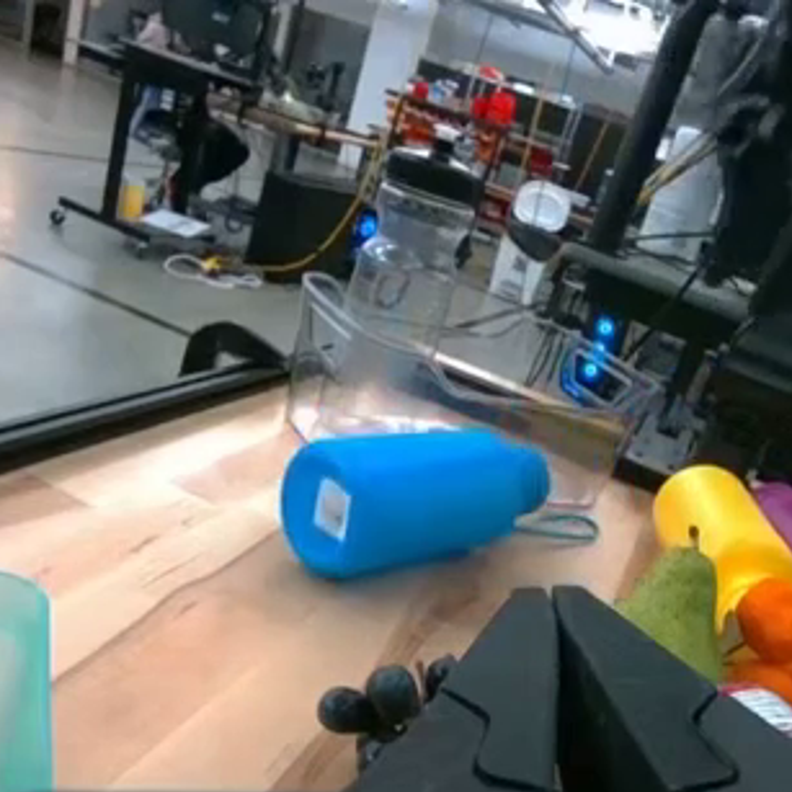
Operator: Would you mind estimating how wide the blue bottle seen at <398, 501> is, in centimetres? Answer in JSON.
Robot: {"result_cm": 7.1}
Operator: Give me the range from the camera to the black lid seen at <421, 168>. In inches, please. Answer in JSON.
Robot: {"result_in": 22.7}
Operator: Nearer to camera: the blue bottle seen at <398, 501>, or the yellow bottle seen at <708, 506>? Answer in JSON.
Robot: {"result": "blue bottle"}
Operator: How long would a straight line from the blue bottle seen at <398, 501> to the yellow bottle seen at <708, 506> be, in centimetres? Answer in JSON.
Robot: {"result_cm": 22.0}
